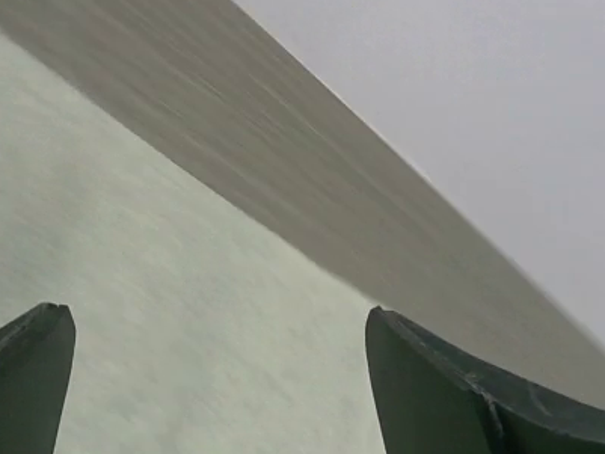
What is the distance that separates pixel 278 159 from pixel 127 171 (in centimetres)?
12.1

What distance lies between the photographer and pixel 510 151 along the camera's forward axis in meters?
0.481

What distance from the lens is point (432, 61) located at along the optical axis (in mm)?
419

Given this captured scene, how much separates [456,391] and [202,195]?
0.919ft

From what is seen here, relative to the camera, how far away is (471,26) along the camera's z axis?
15.28 inches

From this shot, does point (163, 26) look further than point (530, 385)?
Yes

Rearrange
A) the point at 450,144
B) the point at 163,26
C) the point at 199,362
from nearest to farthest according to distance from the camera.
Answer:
the point at 199,362 < the point at 163,26 < the point at 450,144

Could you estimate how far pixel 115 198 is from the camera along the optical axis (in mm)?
314

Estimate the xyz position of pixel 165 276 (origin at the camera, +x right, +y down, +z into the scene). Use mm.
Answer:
(-77, 28, 326)

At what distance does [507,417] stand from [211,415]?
271 mm

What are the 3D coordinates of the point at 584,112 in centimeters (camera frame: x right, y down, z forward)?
(19.1, -7.8, 43.1)

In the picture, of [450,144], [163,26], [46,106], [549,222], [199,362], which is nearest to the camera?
[46,106]

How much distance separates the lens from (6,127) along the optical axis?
27.8 centimetres

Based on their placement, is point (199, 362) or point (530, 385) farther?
point (199, 362)

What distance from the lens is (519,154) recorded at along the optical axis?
48.1 cm

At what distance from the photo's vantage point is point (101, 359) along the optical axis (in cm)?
28.9

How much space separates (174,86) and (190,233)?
0.091 m

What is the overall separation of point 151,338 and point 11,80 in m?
0.151

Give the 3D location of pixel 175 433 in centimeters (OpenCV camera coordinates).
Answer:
(-6.8, 11.2, 31.0)

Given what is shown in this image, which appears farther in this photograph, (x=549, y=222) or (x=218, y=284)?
(x=549, y=222)

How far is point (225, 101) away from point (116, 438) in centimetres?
21.9

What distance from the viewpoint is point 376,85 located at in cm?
44.9

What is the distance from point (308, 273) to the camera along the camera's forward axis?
16.11 inches
